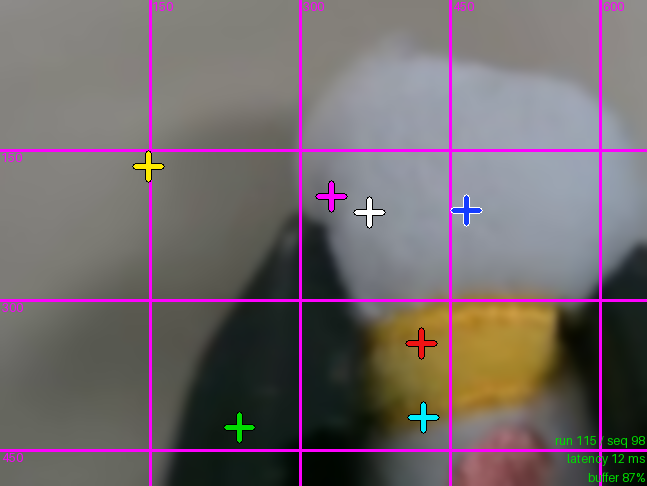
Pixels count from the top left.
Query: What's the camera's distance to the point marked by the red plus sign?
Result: About 2.8in
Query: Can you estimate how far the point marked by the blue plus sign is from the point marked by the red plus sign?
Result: About 0.5in
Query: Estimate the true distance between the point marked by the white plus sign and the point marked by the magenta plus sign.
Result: About 0.2in
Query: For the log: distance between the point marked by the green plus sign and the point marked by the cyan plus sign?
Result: About 0.7in
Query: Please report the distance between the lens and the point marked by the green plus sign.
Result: About 2.5in
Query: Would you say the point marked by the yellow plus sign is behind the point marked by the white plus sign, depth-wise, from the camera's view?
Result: Yep
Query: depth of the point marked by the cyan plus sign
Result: About 2.8in
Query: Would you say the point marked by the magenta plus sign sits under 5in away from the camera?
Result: Yep
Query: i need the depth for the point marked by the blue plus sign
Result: About 2.8in
